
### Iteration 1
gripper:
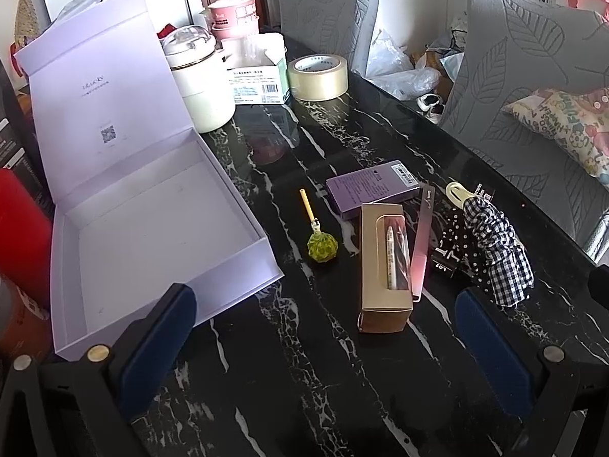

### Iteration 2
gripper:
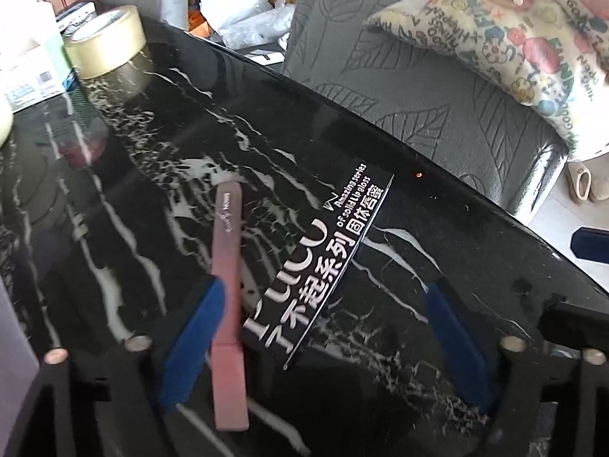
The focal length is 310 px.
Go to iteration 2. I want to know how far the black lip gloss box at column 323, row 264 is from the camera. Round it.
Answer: 0.14 m
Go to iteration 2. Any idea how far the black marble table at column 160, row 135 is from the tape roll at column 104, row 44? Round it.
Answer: 0.17 m
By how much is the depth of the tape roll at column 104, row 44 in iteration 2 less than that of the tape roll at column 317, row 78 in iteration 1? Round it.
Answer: 0.22 m
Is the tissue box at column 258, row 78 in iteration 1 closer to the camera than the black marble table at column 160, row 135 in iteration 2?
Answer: No
